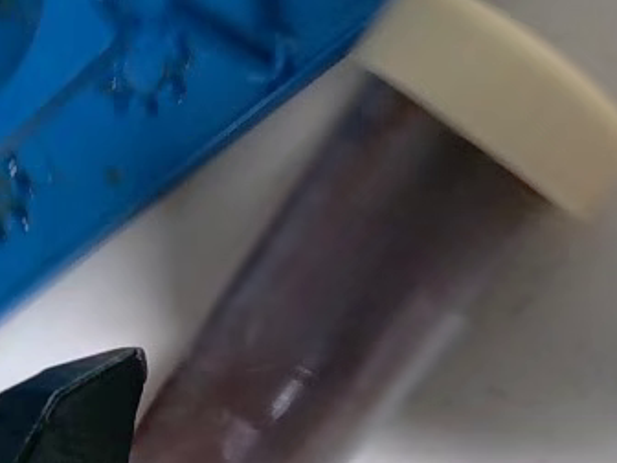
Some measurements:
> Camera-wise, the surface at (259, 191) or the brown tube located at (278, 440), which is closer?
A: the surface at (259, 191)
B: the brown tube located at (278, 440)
B: the brown tube located at (278, 440)
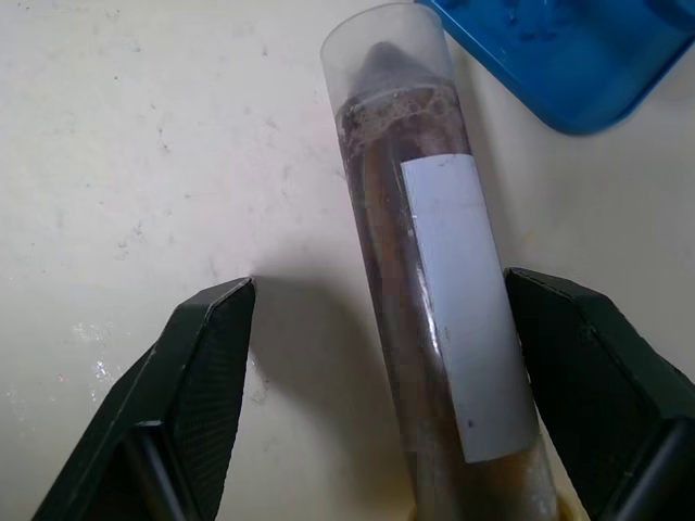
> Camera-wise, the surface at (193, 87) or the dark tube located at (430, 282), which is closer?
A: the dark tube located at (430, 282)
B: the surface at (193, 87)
A: the dark tube located at (430, 282)
